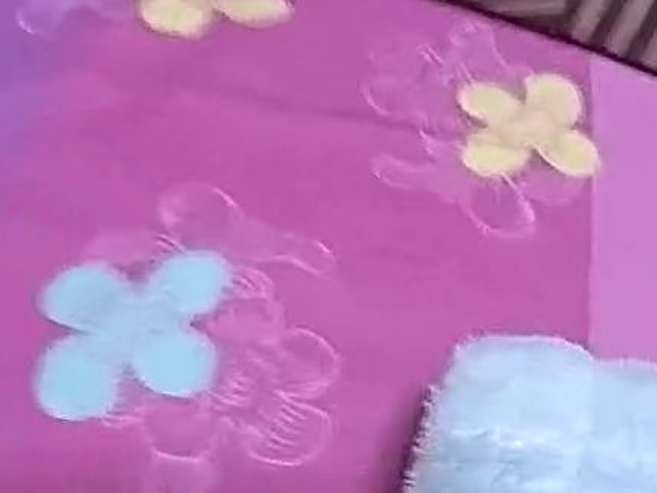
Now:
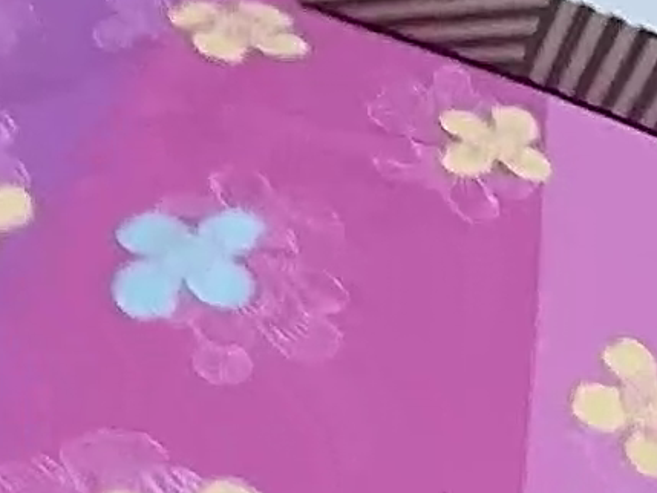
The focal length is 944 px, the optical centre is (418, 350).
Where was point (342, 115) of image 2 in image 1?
[332, 101]
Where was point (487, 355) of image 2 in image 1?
hidden
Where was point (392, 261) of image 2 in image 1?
[399, 309]
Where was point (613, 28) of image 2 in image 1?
out of view
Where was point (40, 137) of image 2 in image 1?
out of view
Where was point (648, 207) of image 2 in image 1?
out of view
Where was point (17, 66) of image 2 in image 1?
out of view
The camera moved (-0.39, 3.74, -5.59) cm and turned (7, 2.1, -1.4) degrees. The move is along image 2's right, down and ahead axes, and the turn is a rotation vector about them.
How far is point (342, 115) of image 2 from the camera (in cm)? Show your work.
Same point in image 1: (332, 101)
Lens distortion: too large to triangulate
Estimated depth ≈ 27.1 cm
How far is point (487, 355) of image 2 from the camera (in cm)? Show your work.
Same point in image 1: hidden, so can't triangulate
Estimated depth ≈ 23.2 cm
